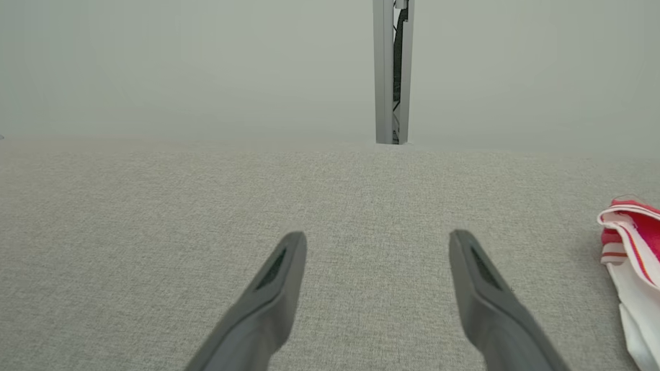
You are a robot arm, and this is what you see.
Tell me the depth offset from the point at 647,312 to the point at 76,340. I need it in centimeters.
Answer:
4.4 cm
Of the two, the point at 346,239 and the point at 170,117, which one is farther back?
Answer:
the point at 170,117
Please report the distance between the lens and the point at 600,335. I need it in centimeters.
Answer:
17.9 cm
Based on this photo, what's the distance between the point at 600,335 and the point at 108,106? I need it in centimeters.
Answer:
95.9 cm
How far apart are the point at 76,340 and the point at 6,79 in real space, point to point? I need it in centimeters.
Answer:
93.7 cm
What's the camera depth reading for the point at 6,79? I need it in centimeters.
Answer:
87.2 cm
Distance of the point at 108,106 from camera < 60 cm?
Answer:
nope
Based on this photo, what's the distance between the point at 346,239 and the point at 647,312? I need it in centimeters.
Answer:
19.0 cm
